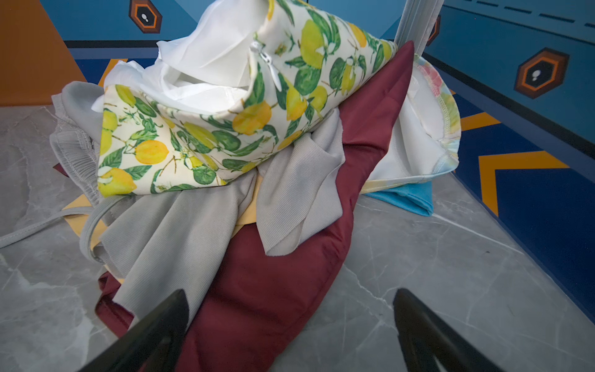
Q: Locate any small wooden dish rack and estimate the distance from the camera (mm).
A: not in this picture
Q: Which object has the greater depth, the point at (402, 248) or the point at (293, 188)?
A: the point at (402, 248)
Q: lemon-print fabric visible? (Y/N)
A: Y
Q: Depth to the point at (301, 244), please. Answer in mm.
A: 166 millimetres
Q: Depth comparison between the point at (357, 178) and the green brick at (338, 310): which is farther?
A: not visible
